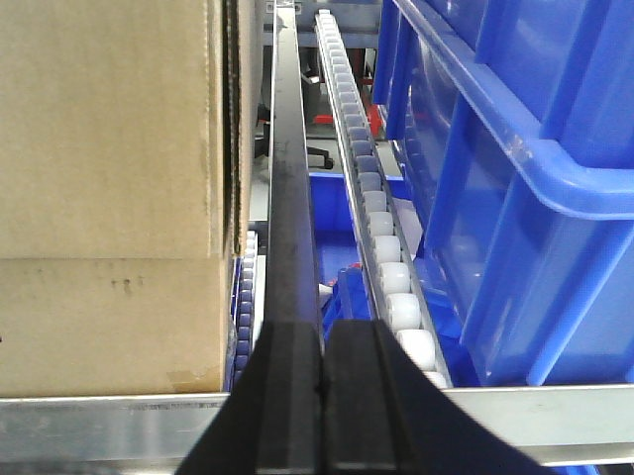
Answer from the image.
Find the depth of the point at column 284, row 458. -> 0.068 m.
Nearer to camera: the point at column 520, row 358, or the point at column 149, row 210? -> The point at column 149, row 210.
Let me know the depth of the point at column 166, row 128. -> 0.168 m.
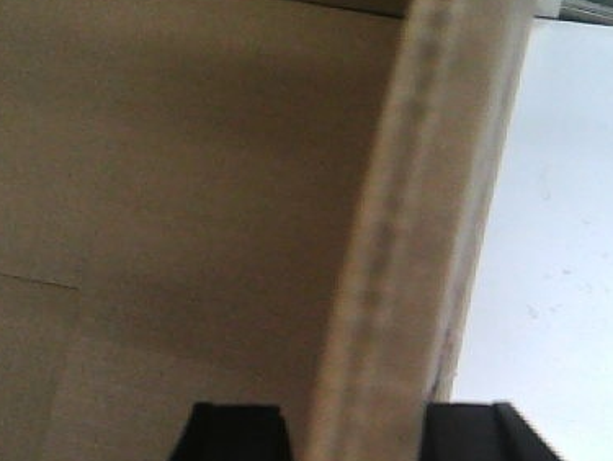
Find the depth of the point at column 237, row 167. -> 0.338 m.
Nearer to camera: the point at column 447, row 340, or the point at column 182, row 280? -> The point at column 447, row 340.
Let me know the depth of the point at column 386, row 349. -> 0.078 m.
